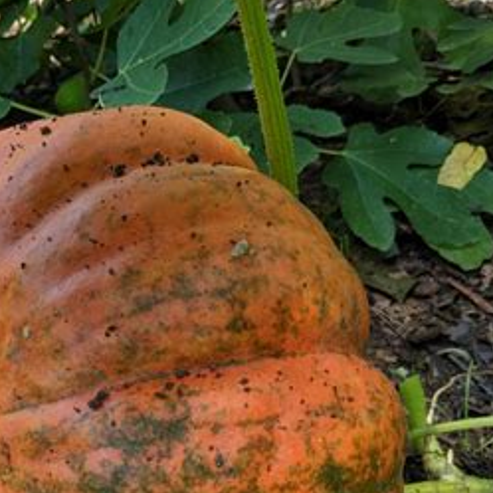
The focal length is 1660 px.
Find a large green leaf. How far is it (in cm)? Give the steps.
Location: (414, 193)
Opposite edges: (333, 157), (492, 238)
Apparent size = √((492 - 333)² + (238 - 157)²) = 178 px
Physical size ≈ 12.4 cm
Distance = focal length × physical size / apparent size = 1660 × 12.4 / 178 = 115.6 cm
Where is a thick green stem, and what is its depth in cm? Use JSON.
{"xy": [260, 52], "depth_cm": 87.0}
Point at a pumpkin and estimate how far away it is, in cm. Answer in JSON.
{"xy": [123, 446], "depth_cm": 77.0}
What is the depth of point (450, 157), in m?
1.13
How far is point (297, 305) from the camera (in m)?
0.81
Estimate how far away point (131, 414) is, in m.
0.77
